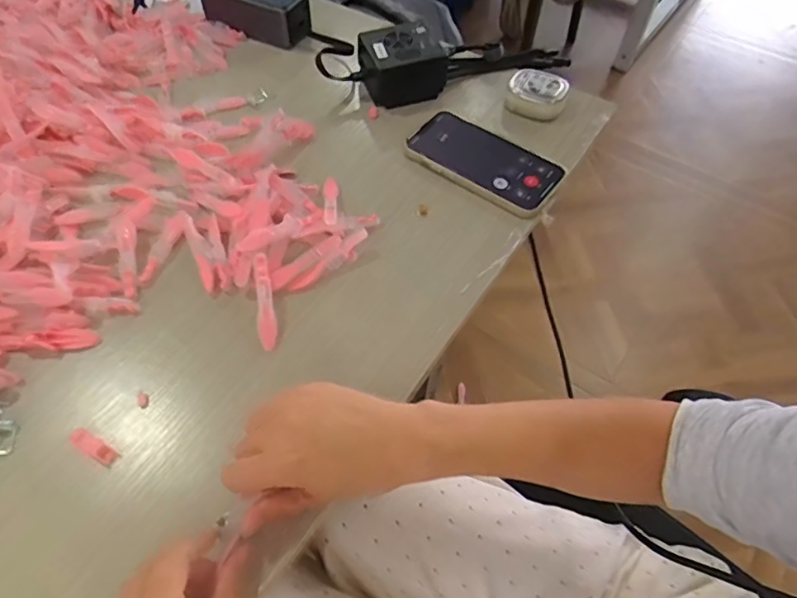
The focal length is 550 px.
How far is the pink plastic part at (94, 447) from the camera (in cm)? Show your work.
Edge pixels: (71, 433), (116, 460)
Actual span ≈ 3.6 cm
Span in pixels = √((116 - 71)² + (460 - 433)²) = 52 px
Depth = focal length × actual span / span in pixels = 550 × 3.6 / 52 = 38.1 cm
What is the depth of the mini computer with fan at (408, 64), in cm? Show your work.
Edge pixels: (358, 63), (448, 63)
Actual span ≈ 9.5 cm
Span in pixels = 448 - 358 = 90 px
Depth = focal length × actual span / span in pixels = 550 × 9.5 / 90 = 58.1 cm
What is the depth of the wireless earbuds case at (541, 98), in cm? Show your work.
Edge pixels: (507, 86), (566, 102)
Actual span ≈ 6.3 cm
Span in pixels = √((566 - 507)² + (102 - 86)²) = 61 px
Depth = focal length × actual span / span in pixels = 550 × 6.3 / 61 = 56.8 cm
